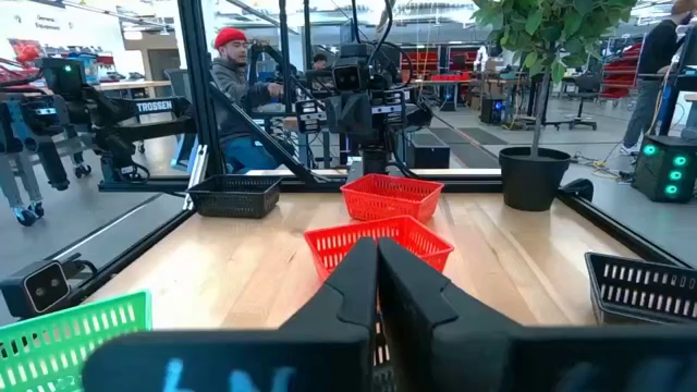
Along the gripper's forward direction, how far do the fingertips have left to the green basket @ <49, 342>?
14.2 centimetres more.
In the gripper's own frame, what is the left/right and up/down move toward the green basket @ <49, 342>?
Shift 26.7 centimetres to the left and 16.8 centimetres down.
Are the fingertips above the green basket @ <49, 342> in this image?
Yes.
